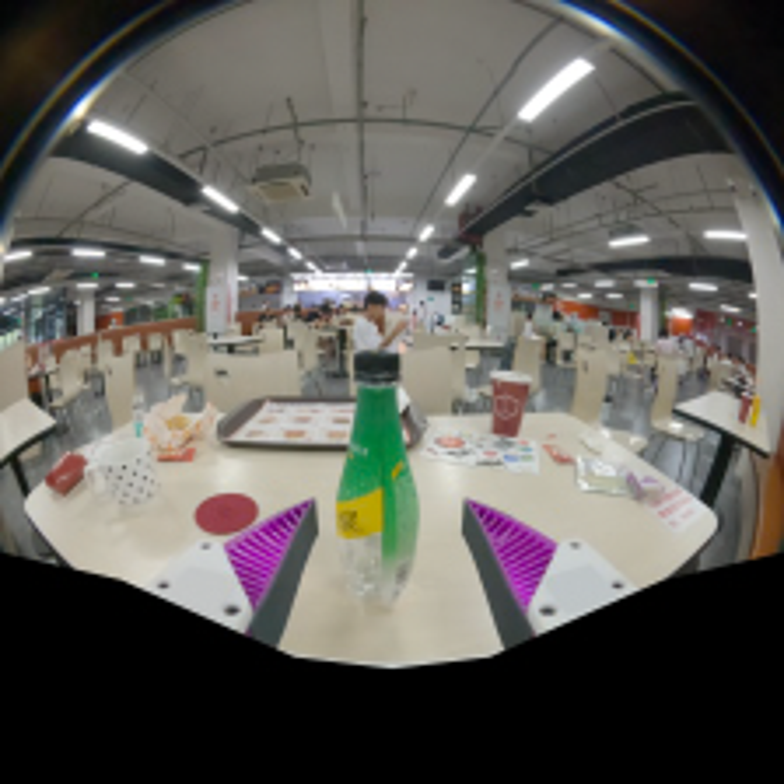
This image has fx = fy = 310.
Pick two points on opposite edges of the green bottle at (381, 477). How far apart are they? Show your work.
True span ≈ 4.4 cm
Endpoints: (341, 477), (411, 477)
Apparent span = 411 - 341 = 70 px
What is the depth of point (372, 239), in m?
6.67
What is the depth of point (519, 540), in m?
0.10
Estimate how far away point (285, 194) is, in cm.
346.0
